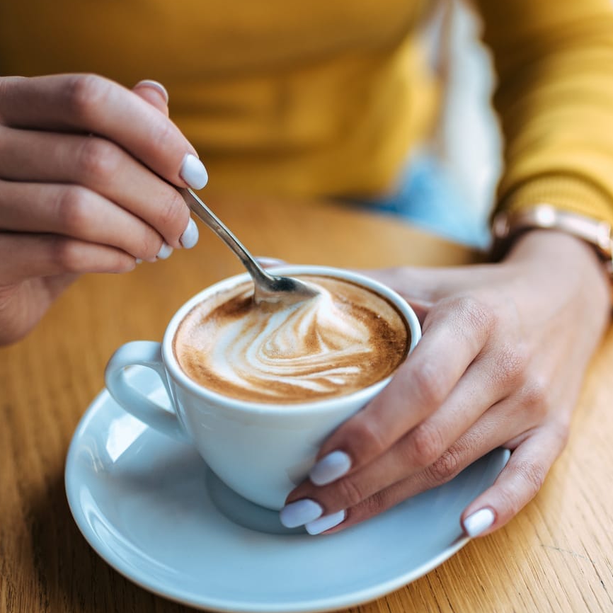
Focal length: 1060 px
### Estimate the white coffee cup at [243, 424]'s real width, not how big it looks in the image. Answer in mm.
82 millimetres.

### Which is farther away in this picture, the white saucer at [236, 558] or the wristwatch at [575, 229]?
The wristwatch.

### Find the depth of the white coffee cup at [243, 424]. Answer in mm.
332 millimetres.

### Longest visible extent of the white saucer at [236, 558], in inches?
5.1 inches.

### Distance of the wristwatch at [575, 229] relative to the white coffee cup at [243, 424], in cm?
20.9 centimetres.

